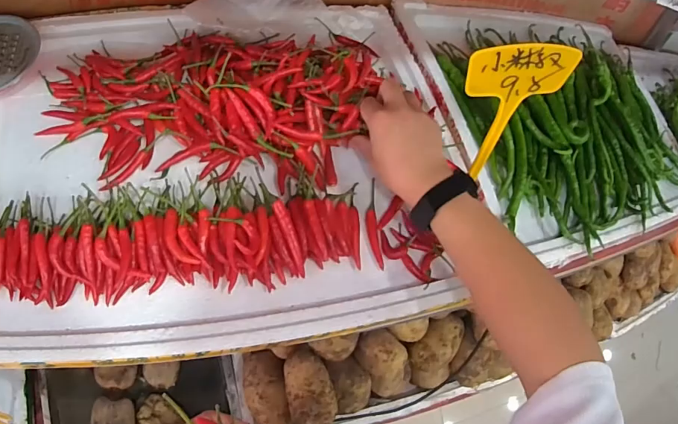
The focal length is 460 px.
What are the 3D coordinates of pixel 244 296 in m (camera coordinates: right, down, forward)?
(-0.090, 0.083, 0.436)

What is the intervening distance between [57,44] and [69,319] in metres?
0.369

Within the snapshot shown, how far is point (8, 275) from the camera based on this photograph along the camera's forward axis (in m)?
0.346

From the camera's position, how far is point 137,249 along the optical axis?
0.398 meters

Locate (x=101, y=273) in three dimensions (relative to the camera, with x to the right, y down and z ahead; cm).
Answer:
(-21.7, 6.2, 38.4)

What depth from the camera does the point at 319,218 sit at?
466 mm

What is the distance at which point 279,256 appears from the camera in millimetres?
454

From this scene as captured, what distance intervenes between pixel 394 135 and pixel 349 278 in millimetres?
154

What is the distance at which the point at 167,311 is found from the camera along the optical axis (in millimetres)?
407

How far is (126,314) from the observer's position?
15.55 inches

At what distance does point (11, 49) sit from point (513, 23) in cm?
82.1

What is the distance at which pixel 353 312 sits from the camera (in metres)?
0.437

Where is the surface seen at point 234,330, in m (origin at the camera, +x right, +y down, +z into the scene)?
(-0.091, 0.109, 0.399)

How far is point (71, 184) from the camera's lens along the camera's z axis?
0.432 metres

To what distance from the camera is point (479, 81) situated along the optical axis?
35.5cm
